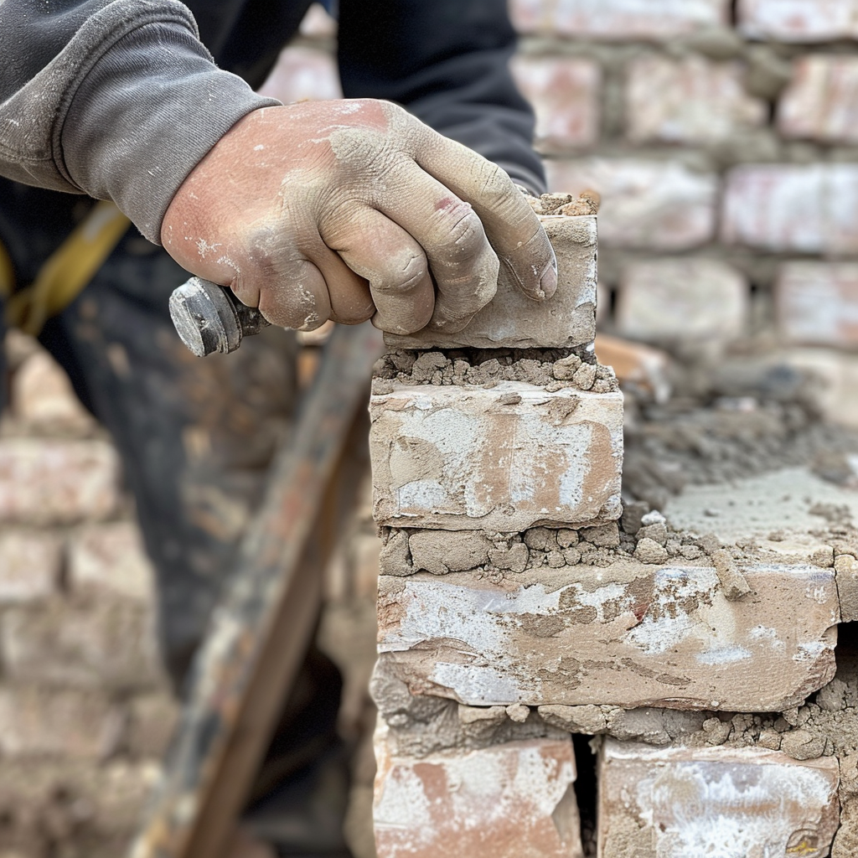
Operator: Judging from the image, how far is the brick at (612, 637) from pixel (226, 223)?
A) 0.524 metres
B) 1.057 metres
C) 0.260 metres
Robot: C
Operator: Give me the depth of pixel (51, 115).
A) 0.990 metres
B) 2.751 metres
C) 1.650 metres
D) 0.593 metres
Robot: D
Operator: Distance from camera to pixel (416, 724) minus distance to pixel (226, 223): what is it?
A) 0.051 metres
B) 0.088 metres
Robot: B
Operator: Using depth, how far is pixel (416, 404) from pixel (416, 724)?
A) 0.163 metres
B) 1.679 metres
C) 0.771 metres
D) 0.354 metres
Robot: A
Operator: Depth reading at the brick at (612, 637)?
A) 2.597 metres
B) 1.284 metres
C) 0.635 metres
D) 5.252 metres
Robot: C
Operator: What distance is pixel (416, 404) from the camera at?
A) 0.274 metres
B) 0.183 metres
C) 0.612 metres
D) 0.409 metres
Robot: C
